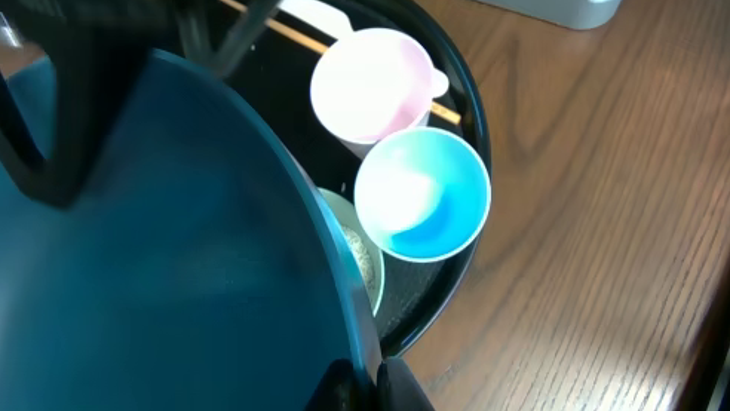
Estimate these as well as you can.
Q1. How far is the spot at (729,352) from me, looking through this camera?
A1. 29.2cm.

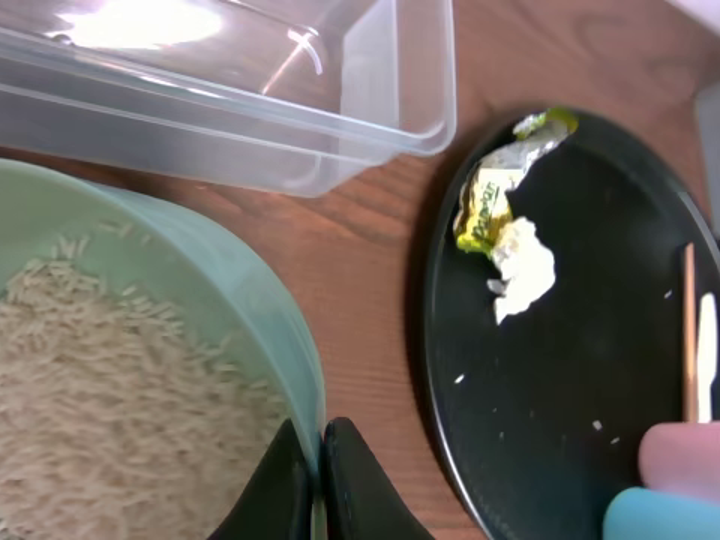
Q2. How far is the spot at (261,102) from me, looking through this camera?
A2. 16.7cm.

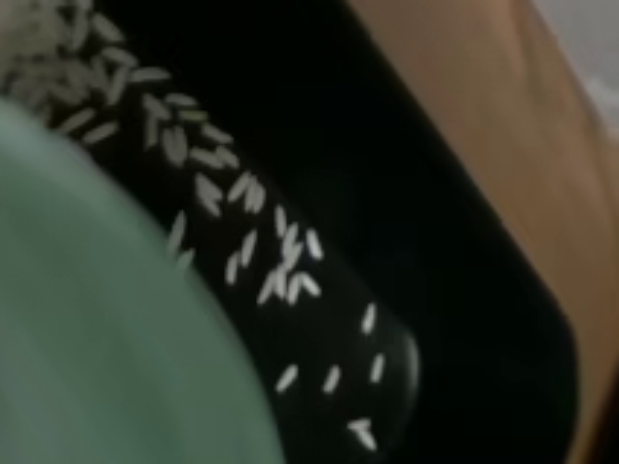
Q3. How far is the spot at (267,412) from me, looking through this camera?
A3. 19.1cm.

